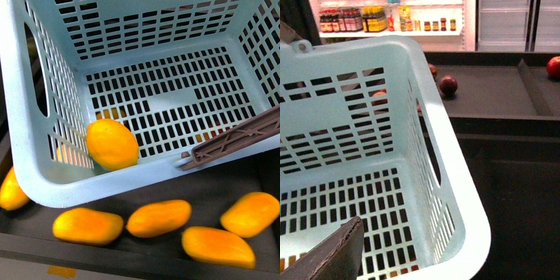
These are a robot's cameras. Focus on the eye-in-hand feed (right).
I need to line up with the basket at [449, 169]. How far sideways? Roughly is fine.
Left by 14 mm
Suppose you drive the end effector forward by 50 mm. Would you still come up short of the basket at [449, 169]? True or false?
True
